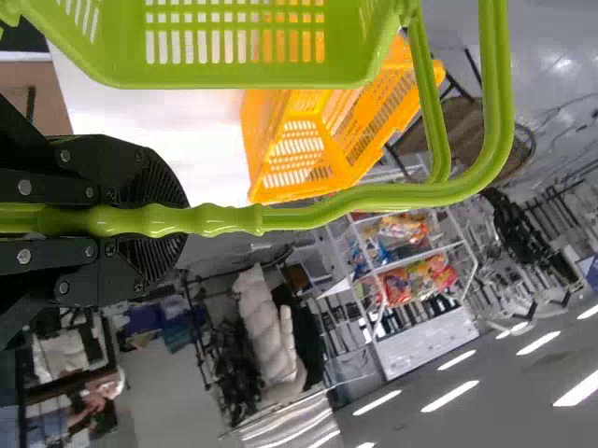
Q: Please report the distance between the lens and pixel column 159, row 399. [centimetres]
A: Approximately 442.9 centimetres
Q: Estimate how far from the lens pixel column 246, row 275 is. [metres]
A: Approximately 3.723 metres
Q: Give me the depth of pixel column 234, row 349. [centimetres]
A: Approximately 335.5 centimetres
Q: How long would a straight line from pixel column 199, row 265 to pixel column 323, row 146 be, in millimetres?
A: Approximately 3041 millimetres
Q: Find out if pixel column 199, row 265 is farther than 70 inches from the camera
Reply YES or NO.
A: YES
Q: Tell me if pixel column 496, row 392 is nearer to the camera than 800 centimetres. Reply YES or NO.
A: YES
